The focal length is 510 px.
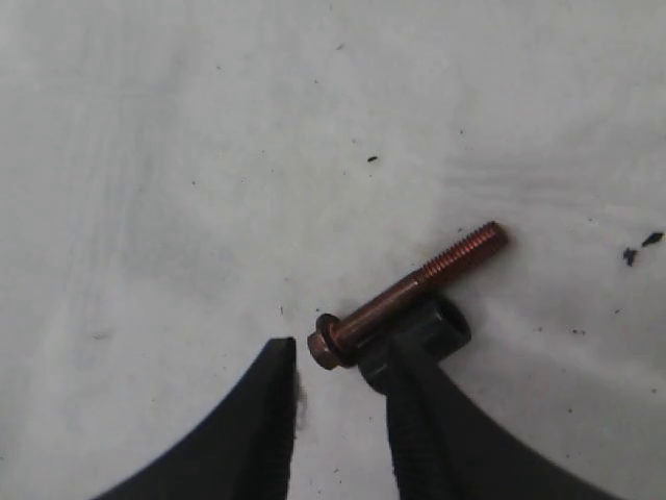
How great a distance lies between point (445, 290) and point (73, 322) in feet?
0.584

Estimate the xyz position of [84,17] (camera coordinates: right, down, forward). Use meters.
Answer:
(-0.111, -0.092, 0.224)

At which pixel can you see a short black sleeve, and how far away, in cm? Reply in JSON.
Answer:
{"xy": [442, 324], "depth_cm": 14.9}

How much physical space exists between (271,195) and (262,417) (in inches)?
4.29

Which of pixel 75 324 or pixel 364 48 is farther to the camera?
pixel 75 324

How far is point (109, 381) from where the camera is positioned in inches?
9.03

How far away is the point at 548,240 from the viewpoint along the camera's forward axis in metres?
0.145

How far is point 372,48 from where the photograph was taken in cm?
16.2

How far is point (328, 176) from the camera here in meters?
0.172

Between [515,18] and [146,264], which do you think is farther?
[146,264]

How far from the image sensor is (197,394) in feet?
0.688

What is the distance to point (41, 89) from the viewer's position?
245mm

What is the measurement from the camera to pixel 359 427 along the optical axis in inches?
7.00

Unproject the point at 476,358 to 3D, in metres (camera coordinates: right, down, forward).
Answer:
(0.042, 0.040, 0.159)

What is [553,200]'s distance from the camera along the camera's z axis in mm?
144

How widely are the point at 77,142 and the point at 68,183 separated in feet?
0.066

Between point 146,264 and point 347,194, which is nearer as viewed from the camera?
point 347,194

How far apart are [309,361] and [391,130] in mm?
88
